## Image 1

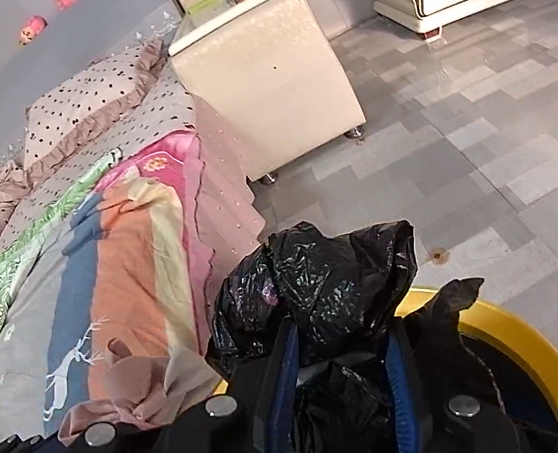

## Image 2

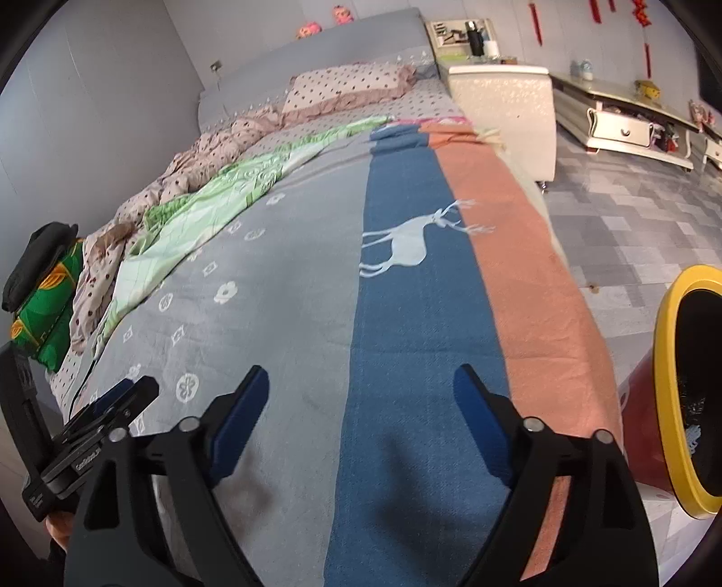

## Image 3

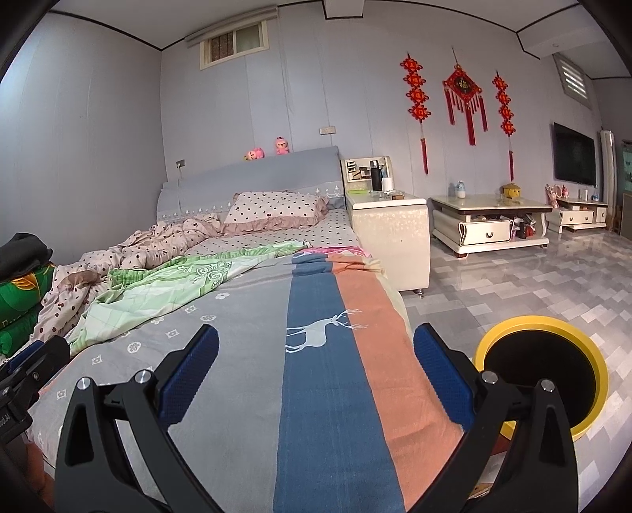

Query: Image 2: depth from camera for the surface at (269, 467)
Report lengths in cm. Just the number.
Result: 19.4
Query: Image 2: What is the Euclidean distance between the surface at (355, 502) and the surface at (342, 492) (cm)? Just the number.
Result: 1.3
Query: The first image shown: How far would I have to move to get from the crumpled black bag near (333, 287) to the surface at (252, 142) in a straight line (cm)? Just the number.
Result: 125.5
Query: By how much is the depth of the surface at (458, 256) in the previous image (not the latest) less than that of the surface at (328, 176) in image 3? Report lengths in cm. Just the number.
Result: 177.5
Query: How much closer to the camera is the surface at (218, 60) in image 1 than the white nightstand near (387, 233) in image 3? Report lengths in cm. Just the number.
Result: 18.7
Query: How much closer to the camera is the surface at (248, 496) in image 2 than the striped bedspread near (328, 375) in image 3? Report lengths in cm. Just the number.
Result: 17.1
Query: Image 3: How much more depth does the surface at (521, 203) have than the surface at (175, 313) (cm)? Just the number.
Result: 109.3
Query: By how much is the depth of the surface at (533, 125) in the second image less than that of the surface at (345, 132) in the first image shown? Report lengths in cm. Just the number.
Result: 51.5
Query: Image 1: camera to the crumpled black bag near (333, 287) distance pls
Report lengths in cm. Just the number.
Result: 11.2
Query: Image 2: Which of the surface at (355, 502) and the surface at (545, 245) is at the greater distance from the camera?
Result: surface at (545, 245)
